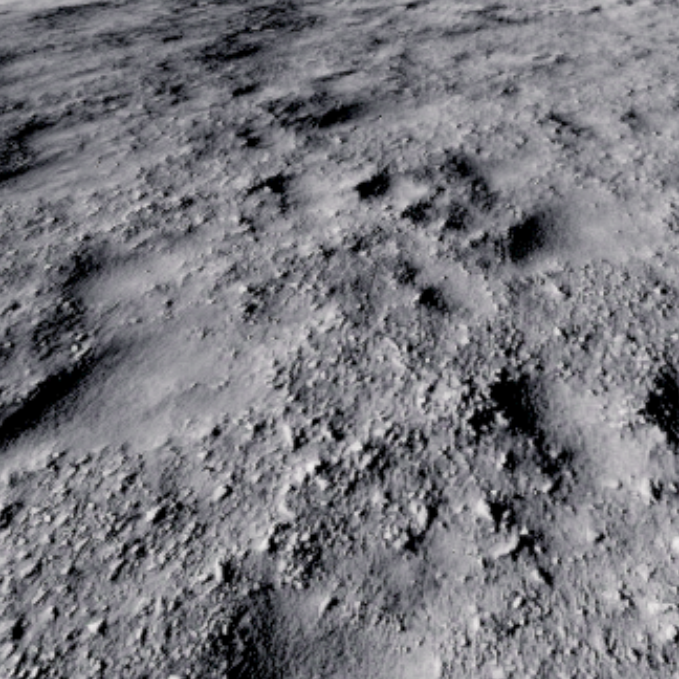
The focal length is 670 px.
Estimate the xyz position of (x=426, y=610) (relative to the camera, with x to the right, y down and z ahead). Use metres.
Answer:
(0.45, 1.29, 3.42)

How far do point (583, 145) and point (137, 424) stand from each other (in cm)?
618

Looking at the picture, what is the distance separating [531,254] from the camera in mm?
5920

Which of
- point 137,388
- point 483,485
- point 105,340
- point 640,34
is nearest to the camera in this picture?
point 483,485

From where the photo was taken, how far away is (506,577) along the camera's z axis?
3508 mm

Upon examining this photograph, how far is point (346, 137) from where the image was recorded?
27.9ft

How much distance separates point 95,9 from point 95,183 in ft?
36.1

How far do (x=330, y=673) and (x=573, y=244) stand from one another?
426 cm

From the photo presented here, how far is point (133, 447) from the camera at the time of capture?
4.47m

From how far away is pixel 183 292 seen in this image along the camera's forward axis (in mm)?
5819

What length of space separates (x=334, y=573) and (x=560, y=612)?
114 centimetres

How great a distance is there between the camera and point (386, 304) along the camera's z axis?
546cm

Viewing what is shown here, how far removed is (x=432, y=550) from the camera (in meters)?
3.68

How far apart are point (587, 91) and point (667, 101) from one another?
121 cm

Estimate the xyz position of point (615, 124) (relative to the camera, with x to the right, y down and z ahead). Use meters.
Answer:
(3.76, -2.93, 8.42)

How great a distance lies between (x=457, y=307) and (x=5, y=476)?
10.5ft

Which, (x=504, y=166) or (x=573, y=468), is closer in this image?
(x=573, y=468)

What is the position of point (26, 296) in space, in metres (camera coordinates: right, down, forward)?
(-2.52, -0.41, 5.94)

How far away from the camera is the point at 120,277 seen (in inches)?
239

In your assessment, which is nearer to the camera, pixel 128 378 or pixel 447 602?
pixel 447 602

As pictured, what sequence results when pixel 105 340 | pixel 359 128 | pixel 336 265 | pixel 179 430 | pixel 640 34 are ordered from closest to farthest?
pixel 179 430 < pixel 105 340 < pixel 336 265 < pixel 359 128 < pixel 640 34

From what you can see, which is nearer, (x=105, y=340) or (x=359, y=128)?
(x=105, y=340)

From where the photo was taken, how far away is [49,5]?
16.8 m
